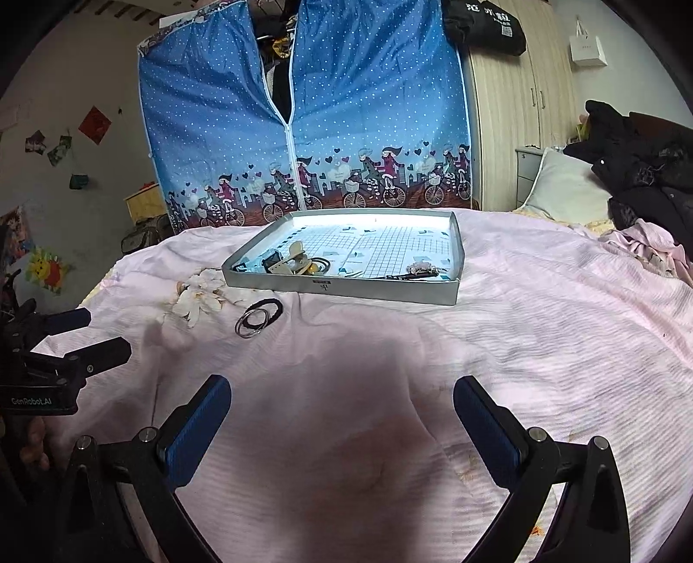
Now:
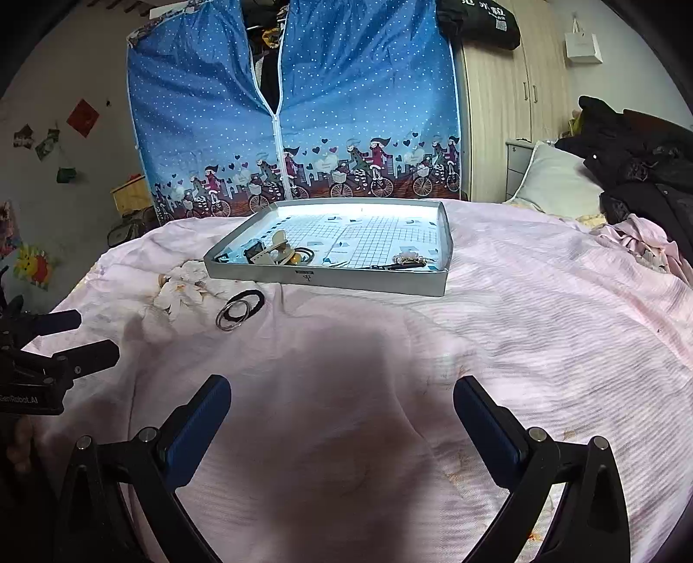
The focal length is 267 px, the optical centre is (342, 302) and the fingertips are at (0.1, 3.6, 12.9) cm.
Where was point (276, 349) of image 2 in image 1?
[295, 355]
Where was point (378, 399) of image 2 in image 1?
[393, 403]
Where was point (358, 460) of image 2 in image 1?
[374, 460]
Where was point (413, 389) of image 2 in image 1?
[426, 394]
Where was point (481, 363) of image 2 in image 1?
[490, 368]
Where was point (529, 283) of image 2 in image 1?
[537, 291]
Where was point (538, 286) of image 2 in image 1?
[546, 294]
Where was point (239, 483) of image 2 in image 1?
[259, 482]
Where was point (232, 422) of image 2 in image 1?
[251, 424]
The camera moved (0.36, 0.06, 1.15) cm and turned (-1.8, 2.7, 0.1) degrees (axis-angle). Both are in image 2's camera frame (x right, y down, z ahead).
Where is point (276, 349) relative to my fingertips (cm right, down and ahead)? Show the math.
Same point in image 1: (295, 355)
Lens distortion: small
With the camera's turn undone = (295, 355) rotated by (1.8, -2.7, -0.1) degrees = (282, 347)
Disparity in x = 282 - 276 = 6 px, too small to triangulate
Estimated depth ≈ 24.7 cm
Right of the camera ≈ -6.2 cm
Down from the camera ≈ 4.5 cm
Offset = (right, down, depth) - fingertips = (-6.2, 4.5, 24.7) - (0.1, 3.6, 12.9) = (-6.3, 0.9, 11.8) cm
Would closing now pinch that exact spot? no
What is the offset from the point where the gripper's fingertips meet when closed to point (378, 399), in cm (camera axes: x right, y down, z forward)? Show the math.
Same point in image 1: (393, 403)
Lens distortion: small
With the camera's turn undone = (393, 403) rotated by (1.8, -2.7, -0.1) degrees = (380, 393)
Disparity in y = 393 - 399 = -6 px, too small to triangulate
Estimated depth ≈ 18.0 cm
Right of the camera ≈ 2.6 cm
Down from the camera ≈ 6.9 cm
Offset = (right, down, depth) - fingertips = (2.6, 6.9, 18.0) - (0.1, 3.6, 12.9) = (2.5, 3.3, 5.1) cm
Would closing now pinch that exact spot? no
